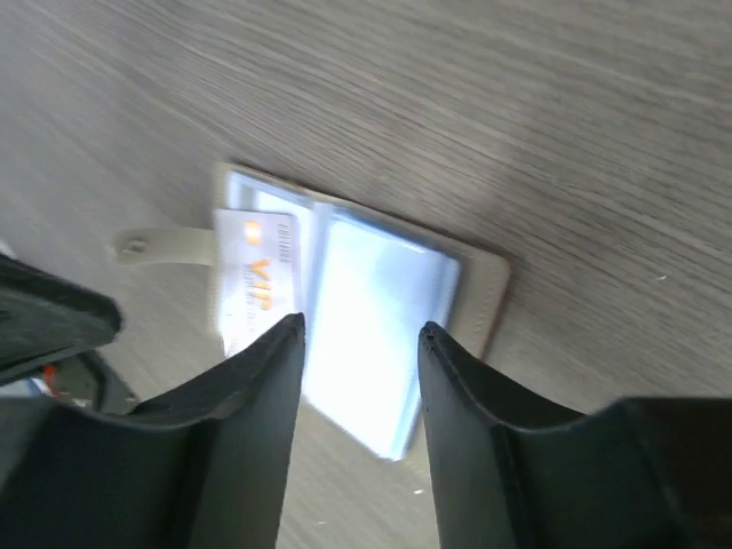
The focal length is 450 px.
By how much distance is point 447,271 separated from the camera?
6.46 inches

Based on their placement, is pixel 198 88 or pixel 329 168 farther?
pixel 198 88

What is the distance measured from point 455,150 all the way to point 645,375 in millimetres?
101

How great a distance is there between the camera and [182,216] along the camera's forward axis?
0.879 feet

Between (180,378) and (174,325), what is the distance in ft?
0.128

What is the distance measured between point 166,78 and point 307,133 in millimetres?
109

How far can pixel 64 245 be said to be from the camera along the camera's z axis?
0.366 m

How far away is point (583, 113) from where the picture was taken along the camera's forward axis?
141 millimetres

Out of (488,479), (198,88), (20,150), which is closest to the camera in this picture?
(488,479)

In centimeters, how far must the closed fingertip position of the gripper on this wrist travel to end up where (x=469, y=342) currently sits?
5.4

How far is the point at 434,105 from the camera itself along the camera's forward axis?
167mm

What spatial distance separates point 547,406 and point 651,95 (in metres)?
0.106

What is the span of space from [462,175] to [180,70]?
174 mm

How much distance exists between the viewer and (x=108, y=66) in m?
0.280

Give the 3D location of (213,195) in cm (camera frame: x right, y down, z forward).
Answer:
(-8.6, -4.4, 24.8)

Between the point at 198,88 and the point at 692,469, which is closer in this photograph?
the point at 692,469

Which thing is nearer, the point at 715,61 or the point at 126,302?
the point at 715,61

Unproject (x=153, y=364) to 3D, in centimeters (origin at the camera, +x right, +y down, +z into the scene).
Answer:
(-15.6, 6.6, 32.5)

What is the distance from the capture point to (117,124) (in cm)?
28.7

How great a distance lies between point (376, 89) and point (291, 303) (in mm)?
104

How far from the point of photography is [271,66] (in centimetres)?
20.7

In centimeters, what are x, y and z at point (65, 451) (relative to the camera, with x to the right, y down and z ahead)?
(-2.6, 1.5, 3.8)

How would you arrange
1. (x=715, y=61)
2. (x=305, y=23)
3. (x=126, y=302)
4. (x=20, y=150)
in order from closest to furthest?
(x=715, y=61) → (x=305, y=23) → (x=126, y=302) → (x=20, y=150)

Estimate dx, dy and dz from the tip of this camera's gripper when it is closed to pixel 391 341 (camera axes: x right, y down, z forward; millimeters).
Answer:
(13, 10, 35)

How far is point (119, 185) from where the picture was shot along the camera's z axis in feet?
0.984

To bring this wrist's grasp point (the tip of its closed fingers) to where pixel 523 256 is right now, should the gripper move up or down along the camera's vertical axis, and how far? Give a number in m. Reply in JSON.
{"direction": "up", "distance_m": 0.024}

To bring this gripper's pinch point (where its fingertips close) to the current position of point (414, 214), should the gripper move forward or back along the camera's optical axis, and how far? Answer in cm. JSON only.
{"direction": "forward", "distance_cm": 3.2}
